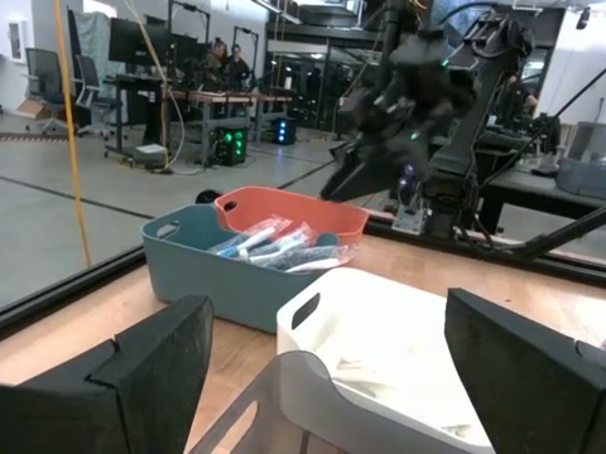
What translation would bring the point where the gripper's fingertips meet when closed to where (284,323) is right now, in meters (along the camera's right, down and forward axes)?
(-0.020, 0.050, 0.187)

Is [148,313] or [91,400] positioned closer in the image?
[91,400]

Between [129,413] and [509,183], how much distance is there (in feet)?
4.056

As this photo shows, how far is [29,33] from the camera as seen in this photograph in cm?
475.0

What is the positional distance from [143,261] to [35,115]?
5.667 meters

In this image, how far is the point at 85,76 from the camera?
4.462 metres

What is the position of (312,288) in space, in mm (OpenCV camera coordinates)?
(8, 53, 352)

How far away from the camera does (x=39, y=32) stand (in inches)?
186.76

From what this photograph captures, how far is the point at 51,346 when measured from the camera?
348 millimetres

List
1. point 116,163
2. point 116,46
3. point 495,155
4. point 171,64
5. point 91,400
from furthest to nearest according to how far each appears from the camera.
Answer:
point 116,163
point 171,64
point 116,46
point 495,155
point 91,400

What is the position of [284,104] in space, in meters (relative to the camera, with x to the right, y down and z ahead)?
(-0.228, -1.503, 5.010)

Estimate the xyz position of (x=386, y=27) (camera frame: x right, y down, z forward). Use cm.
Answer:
(26.1, -62.5, 128.8)

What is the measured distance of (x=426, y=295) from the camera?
364 millimetres

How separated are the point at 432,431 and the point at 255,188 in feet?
1.508

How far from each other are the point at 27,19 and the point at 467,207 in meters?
5.848

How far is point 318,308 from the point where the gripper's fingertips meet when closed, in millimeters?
256

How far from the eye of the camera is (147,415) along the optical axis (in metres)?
0.067

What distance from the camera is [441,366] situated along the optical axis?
1.228 feet

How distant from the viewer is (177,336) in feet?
0.256

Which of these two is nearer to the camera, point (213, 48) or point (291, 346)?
point (291, 346)

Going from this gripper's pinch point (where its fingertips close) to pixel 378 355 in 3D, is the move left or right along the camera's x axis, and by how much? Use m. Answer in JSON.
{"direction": "right", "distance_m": 0.065}

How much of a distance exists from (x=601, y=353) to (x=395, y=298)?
308 mm

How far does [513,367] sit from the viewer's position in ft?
0.257

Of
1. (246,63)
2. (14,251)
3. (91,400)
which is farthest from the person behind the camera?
(246,63)

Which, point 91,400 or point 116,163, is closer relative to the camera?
point 91,400

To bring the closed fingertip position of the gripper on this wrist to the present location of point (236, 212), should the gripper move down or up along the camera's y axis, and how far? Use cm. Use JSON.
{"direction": "up", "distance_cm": 4.2}

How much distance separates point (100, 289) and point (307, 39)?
488.1 cm
